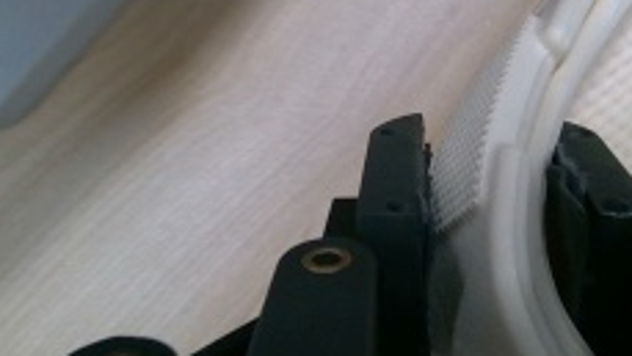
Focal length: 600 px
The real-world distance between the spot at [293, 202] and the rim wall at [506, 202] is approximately 108 mm.
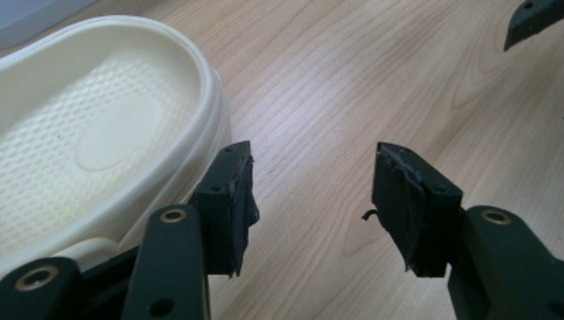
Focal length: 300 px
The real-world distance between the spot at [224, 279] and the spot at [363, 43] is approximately 179 mm.
